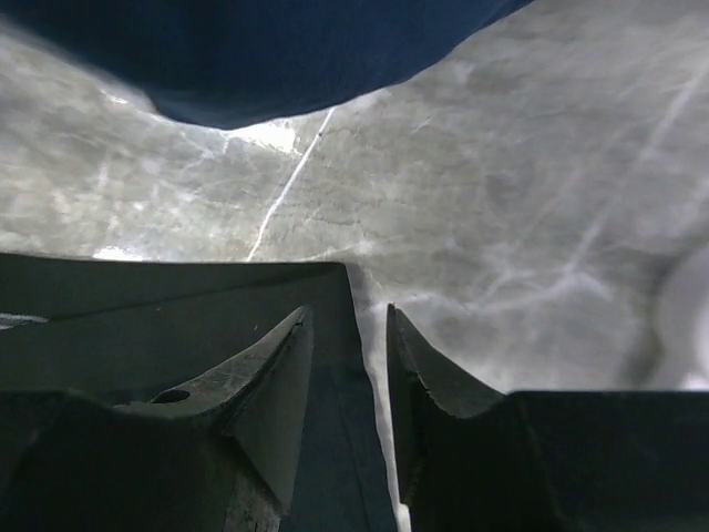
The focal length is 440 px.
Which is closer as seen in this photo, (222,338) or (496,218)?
(496,218)

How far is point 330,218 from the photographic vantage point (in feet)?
0.607

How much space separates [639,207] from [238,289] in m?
0.171

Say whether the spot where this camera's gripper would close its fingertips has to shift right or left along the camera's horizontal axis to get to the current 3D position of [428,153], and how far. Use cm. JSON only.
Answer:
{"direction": "right", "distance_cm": 3.2}

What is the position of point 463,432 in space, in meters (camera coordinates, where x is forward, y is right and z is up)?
(0.045, 0.010, -0.017)

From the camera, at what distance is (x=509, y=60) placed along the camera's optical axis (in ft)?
0.546

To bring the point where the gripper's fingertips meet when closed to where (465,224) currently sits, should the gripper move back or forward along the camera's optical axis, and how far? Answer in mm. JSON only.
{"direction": "forward", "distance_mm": 31}

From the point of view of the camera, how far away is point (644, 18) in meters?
0.159

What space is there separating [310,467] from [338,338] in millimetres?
67

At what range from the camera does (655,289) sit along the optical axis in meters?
0.178

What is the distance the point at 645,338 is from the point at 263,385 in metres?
0.169

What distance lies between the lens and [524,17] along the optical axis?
163 mm

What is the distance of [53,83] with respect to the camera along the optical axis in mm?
185

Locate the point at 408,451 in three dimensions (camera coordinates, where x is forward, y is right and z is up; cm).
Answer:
(8.6, 0.9, -3.7)

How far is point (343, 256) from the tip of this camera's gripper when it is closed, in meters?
0.044

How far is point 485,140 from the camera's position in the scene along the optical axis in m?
0.173

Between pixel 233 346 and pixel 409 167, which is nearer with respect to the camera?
pixel 409 167

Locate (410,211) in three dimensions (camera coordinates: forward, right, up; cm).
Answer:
(18.1, 2.0, 2.2)

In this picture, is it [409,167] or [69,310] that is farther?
[69,310]

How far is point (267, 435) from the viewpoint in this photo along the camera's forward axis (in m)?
0.090

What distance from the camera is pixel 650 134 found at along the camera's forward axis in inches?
6.55

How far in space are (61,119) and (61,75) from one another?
1.8 cm

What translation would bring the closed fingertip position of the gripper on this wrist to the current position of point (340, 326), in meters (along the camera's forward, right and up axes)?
(0.044, -0.005, -0.009)

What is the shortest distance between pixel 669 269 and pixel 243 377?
0.573 ft

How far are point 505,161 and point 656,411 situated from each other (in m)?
0.154
